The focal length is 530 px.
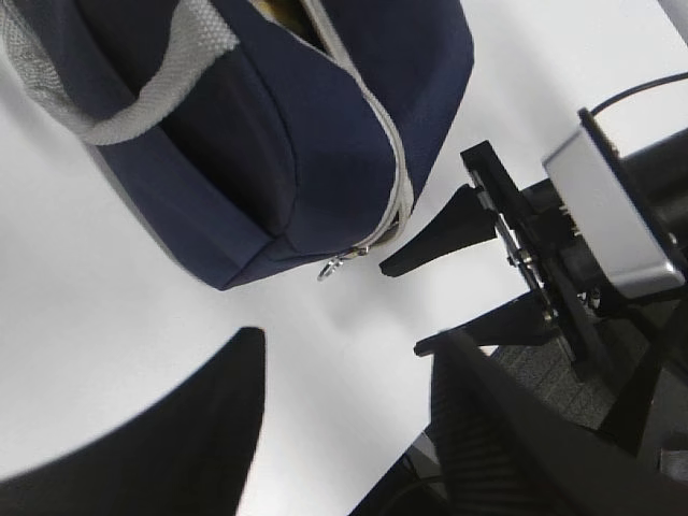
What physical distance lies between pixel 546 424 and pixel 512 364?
104.4cm

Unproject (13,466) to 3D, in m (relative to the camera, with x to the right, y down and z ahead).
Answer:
(-0.170, 0.116, 0.274)

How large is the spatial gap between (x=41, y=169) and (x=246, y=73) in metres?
0.211

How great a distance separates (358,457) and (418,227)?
0.164 m

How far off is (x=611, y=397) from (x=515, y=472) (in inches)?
47.57

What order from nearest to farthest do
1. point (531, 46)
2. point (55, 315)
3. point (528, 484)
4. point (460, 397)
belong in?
point (528, 484)
point (460, 397)
point (55, 315)
point (531, 46)

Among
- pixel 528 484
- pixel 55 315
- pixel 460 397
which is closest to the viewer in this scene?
pixel 528 484

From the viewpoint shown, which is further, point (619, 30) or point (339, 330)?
point (619, 30)

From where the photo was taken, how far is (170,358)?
0.312 meters

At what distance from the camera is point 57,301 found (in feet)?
0.973

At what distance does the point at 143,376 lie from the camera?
305 mm

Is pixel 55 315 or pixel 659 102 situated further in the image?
pixel 659 102

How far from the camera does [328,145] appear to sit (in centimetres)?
17.2

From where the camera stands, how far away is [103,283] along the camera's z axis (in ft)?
1.007

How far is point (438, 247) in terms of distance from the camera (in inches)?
11.34

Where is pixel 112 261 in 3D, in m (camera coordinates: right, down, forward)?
(-0.135, 0.012, 0.311)

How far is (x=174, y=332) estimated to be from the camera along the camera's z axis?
1.036ft

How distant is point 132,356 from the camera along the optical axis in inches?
12.01

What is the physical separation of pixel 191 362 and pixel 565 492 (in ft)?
0.931

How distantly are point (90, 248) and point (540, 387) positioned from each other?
38.19 inches

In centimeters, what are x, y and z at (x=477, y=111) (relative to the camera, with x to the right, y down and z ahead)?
(11.0, -10.6, 43.5)

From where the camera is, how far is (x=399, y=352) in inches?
14.45
